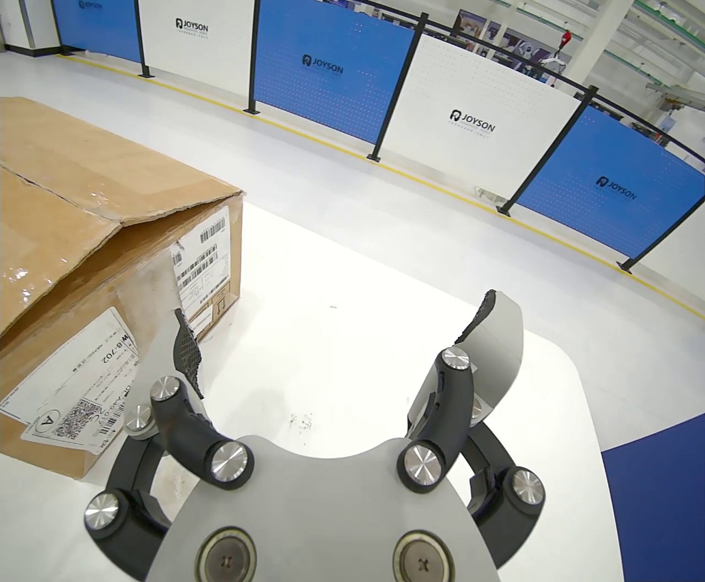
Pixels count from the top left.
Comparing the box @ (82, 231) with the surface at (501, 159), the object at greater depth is the surface at (501, 159).
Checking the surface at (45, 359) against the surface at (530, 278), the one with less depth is the surface at (45, 359).
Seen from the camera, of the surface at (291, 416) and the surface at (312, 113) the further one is the surface at (312, 113).
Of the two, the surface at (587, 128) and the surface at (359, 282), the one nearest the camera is the surface at (359, 282).
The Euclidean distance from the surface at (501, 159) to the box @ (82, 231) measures 2977 millimeters.
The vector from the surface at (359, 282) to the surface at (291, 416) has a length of 238 millimeters.
